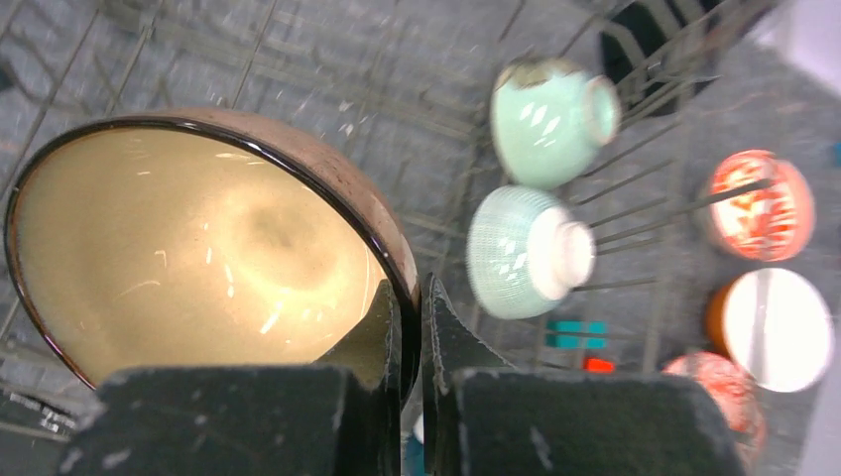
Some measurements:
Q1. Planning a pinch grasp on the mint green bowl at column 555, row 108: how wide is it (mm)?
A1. 105 mm

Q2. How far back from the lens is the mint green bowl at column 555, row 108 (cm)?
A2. 32.6 cm

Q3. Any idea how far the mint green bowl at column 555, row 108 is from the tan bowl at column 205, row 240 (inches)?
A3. 10.4 in

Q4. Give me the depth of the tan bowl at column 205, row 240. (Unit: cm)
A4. 17.0 cm

